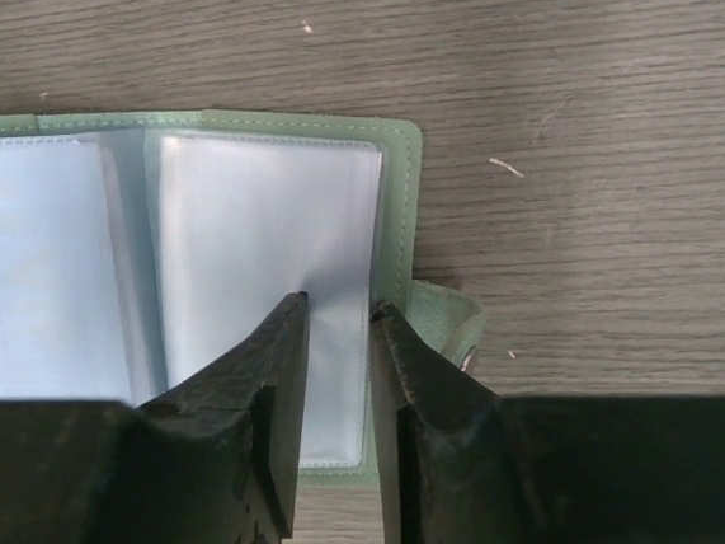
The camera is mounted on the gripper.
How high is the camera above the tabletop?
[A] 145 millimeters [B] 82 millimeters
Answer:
A
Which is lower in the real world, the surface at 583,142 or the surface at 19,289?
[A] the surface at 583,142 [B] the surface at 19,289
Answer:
A
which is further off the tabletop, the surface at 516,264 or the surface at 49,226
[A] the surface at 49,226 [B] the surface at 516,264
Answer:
A
